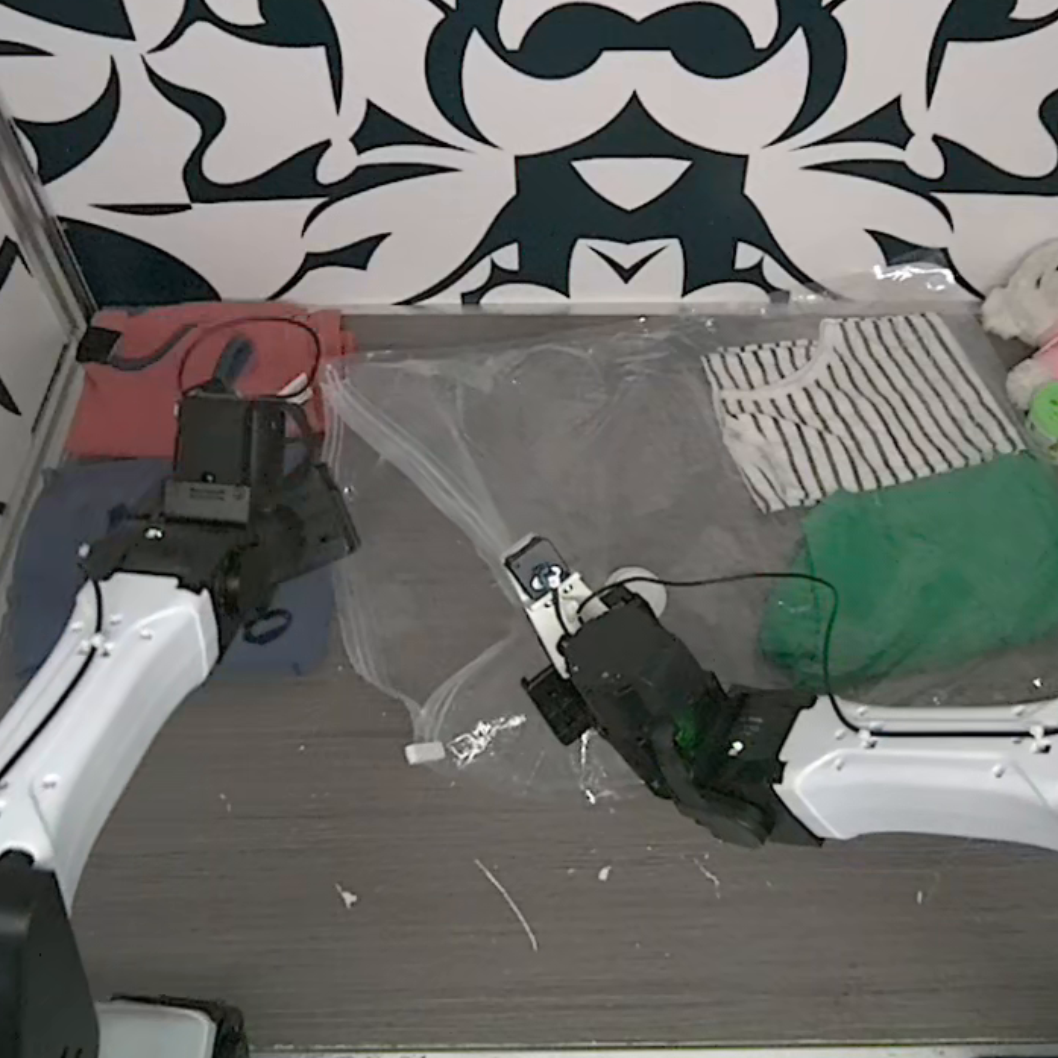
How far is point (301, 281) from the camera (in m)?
1.240
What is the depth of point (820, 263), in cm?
123.2
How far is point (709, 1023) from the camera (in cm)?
80.5
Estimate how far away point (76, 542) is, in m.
1.003
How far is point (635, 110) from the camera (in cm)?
107.8
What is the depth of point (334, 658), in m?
0.959
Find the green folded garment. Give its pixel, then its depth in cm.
(996, 562), 100.7 cm
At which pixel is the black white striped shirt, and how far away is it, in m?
(850, 406), 1.128 m
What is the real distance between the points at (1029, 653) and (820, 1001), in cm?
33.9
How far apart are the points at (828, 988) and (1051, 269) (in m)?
0.704
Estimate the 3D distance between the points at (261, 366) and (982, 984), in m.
0.824
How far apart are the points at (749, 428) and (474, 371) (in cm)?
26.9
